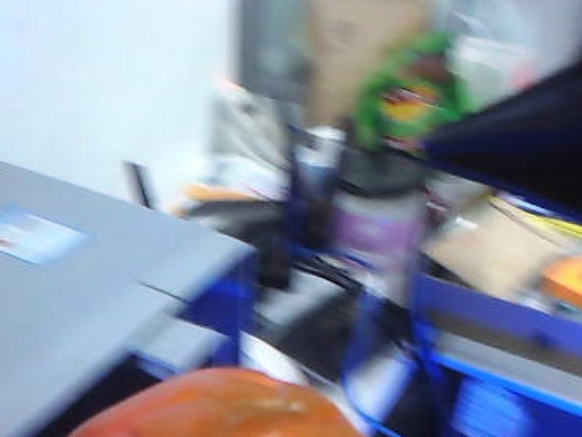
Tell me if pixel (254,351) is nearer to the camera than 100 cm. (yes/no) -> yes
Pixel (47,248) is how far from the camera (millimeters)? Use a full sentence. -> The estimated depth of pixel (47,248) from the camera is 450 mm.
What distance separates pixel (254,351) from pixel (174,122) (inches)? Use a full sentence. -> The distance separating pixel (254,351) and pixel (174,122) is roughly 18.4 in.
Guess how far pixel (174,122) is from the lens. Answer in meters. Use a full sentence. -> Pixel (174,122) lies at roughly 1.048 m from the camera.
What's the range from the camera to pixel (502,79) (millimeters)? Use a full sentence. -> From where the picture was taken, pixel (502,79) is about 989 mm away.
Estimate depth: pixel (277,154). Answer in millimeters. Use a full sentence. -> Relative to the camera, pixel (277,154) sits at a depth of 1108 mm.
